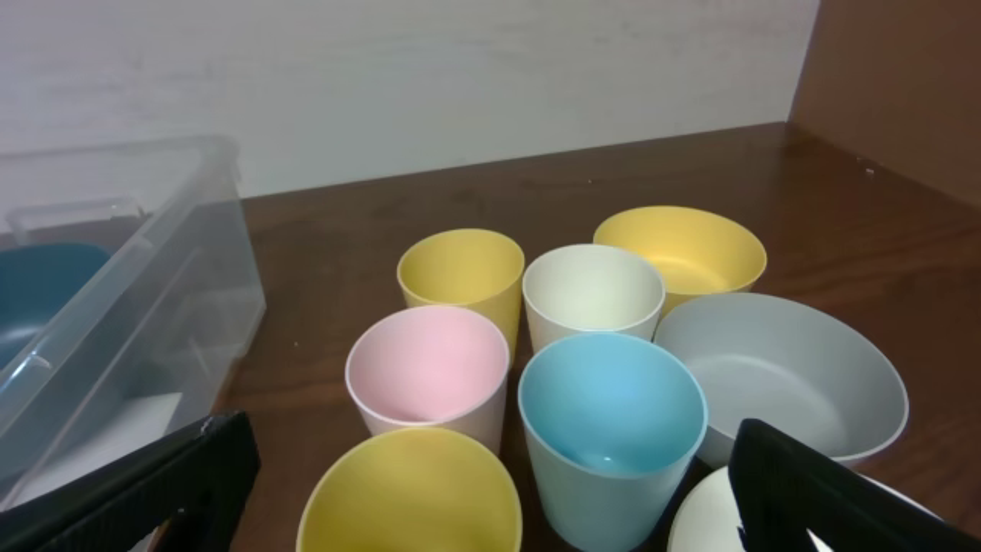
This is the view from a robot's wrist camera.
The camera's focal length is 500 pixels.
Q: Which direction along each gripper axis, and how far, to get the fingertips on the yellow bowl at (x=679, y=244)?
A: Right: 6.3 inches, down: 3.1 inches, forward: 12.5 inches
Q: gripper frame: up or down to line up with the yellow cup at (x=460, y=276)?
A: Down
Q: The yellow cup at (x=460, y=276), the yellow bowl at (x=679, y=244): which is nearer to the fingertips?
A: The yellow cup
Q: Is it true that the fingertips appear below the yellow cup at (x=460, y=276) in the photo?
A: Yes
